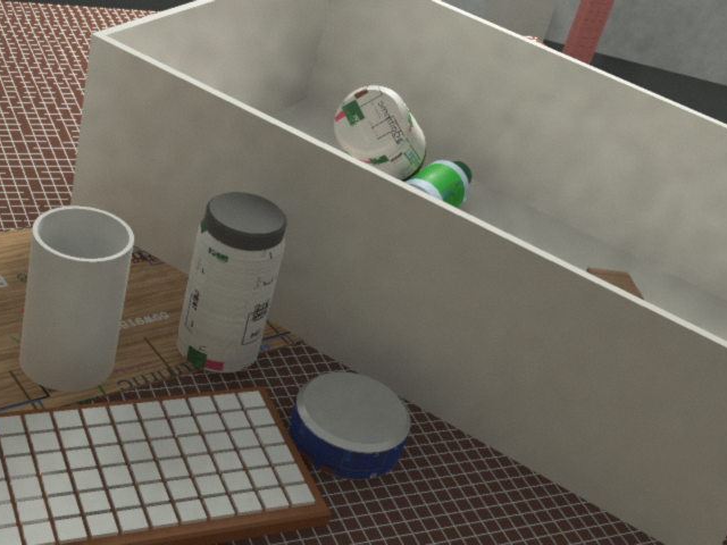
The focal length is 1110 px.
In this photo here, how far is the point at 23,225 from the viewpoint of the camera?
946 millimetres

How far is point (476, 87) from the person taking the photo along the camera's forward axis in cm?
118.0

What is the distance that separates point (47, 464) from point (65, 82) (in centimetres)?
58.6

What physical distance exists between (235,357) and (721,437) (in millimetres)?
352

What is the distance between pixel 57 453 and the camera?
71.7 centimetres

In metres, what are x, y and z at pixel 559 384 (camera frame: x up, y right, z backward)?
(-0.081, 0.142, -0.806)

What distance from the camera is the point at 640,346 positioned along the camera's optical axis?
763mm

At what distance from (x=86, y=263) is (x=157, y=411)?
0.385ft

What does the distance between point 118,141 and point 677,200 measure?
55.8 centimetres

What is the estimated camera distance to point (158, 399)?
78.8cm

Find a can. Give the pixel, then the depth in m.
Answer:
[349, 426], 0.782 m

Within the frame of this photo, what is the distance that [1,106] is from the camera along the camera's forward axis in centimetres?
110.5

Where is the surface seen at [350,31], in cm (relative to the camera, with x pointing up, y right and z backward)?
(26.6, -1.4, -122.7)

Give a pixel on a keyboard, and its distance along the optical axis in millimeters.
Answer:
(99, 475), 715 millimeters

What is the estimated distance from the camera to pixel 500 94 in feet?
3.840

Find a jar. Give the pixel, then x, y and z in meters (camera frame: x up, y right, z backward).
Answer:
[231,282], at (-0.007, -0.094, -0.792)

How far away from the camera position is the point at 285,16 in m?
1.150
